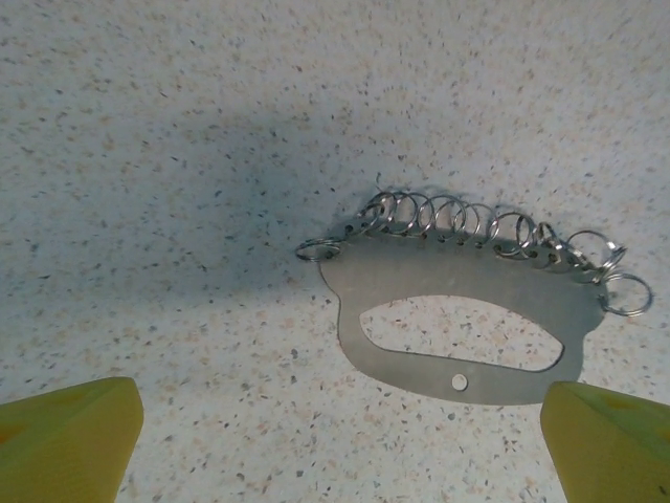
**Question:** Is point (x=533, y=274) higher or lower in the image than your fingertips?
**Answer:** higher

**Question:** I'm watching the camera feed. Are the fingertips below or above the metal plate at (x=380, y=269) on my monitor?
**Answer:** below

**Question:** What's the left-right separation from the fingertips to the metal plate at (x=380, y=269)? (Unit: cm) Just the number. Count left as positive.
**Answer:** -2.0

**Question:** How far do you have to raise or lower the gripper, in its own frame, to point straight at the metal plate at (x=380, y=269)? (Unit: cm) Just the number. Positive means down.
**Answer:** 3.1

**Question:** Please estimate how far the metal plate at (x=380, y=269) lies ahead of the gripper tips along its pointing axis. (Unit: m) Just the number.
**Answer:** 0.115

